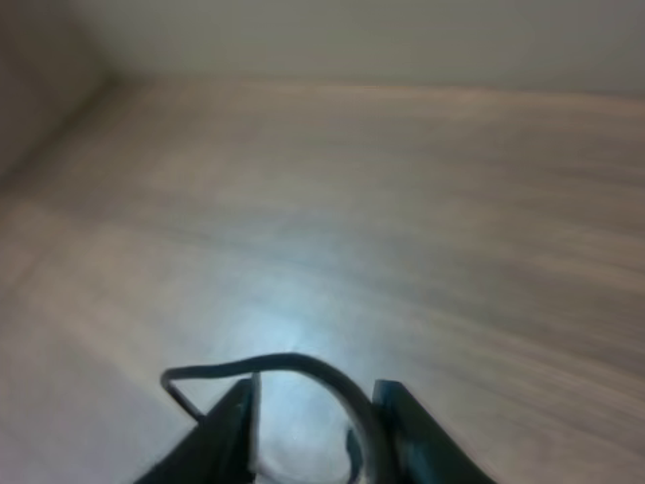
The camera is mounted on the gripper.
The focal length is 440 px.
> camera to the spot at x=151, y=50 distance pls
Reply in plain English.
From the look of it, the spot at x=151, y=50 is 673 mm from the camera.
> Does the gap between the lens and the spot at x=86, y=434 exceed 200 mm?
yes
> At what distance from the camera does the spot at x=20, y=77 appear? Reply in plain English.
The estimated depth of the spot at x=20, y=77 from the camera is 669 mm.
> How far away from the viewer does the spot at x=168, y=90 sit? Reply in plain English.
The depth of the spot at x=168, y=90 is 655 mm.
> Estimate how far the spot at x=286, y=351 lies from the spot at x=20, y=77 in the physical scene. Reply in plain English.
A string stretched from the spot at x=20, y=77 to the spot at x=286, y=351 would measure 655 mm.
